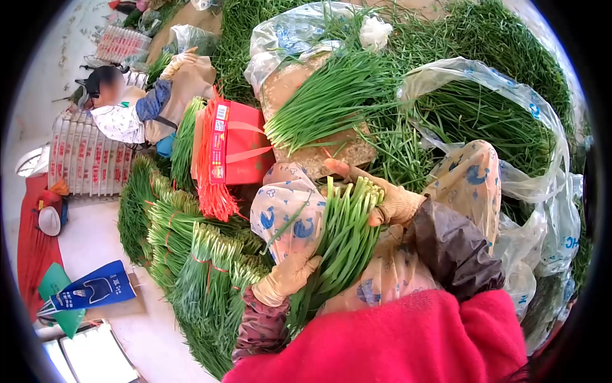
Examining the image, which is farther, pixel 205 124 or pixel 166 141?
pixel 166 141

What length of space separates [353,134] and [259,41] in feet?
1.860

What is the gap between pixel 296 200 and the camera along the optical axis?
48.7cm

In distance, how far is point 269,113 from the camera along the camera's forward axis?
2.138 feet

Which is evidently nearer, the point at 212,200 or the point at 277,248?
the point at 277,248

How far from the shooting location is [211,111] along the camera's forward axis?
59.1cm

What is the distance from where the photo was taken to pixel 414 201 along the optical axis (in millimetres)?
266

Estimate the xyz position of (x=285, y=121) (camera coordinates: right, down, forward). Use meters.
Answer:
(-0.045, -0.212, 0.553)

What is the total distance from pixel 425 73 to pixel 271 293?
2.392 ft

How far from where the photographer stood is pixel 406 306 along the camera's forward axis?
206 millimetres

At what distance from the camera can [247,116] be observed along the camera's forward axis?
2.096 ft

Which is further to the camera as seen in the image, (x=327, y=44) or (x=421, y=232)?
(x=327, y=44)

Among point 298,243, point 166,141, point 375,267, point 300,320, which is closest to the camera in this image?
point 375,267

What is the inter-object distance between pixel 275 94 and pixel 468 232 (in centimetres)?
69.2

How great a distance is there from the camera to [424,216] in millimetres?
258

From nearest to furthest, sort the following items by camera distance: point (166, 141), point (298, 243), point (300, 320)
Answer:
point (300, 320) → point (298, 243) → point (166, 141)

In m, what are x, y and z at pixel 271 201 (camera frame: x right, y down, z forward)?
(-0.072, 0.019, 0.480)

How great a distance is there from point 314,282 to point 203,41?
1586 millimetres

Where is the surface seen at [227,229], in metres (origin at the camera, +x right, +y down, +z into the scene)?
(-0.274, 0.135, 0.686)

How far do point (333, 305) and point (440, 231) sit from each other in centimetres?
21.6

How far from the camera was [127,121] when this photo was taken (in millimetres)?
625

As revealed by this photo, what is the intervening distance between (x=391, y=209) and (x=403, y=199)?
0.030 metres

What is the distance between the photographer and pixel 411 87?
48.0cm
